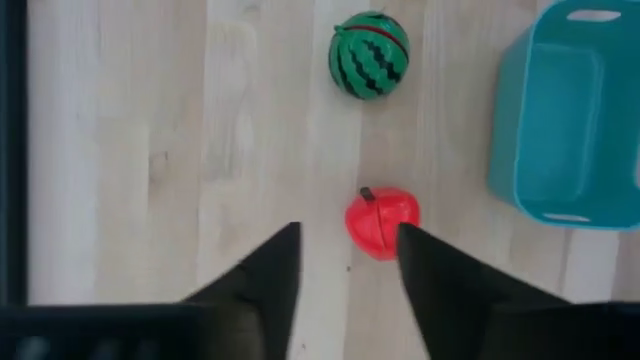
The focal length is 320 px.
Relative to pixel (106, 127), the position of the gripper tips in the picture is lower.
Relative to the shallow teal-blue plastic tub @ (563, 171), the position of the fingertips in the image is lower.
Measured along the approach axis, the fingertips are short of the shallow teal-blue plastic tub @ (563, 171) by 16.5 centimetres.
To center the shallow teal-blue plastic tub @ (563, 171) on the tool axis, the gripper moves 19.5 centimetres right and 2.9 centimetres down.
